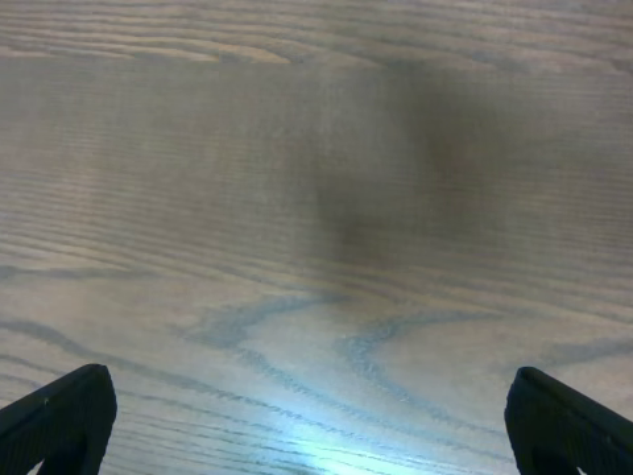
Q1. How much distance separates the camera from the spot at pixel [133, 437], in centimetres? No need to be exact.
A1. Maybe 29 centimetres.

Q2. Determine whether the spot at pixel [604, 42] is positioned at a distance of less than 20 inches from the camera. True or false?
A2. True

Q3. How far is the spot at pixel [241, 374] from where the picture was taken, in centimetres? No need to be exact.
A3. Estimated at 29 centimetres.

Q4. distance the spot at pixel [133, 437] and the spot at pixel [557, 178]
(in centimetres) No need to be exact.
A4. Close to 34 centimetres.

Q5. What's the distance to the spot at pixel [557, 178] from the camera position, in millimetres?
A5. 299 millimetres or so.

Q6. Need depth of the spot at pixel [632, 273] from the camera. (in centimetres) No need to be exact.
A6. It's 28 centimetres away.

